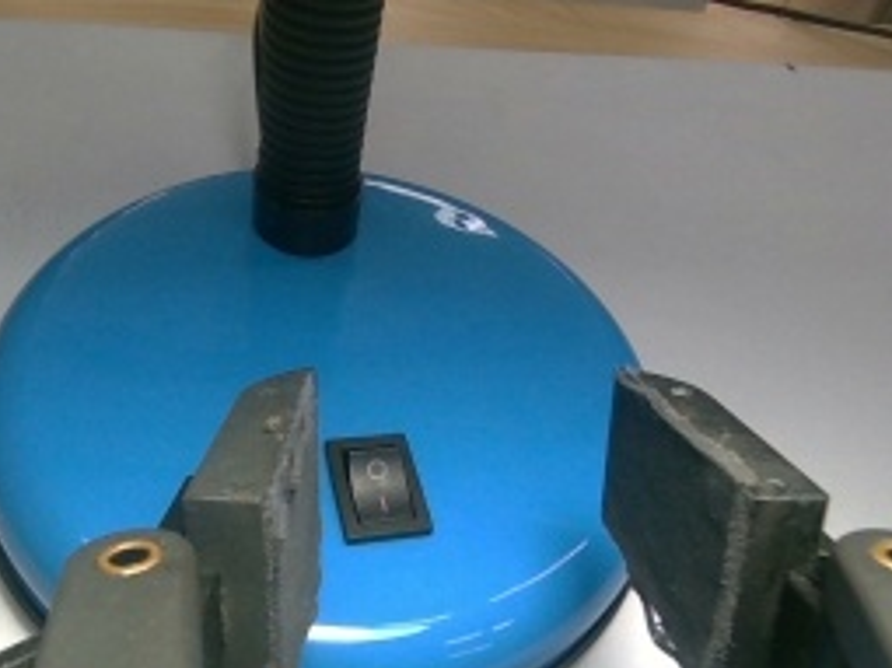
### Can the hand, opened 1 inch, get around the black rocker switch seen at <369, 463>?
yep

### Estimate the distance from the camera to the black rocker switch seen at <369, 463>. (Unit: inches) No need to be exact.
approx. 5 inches

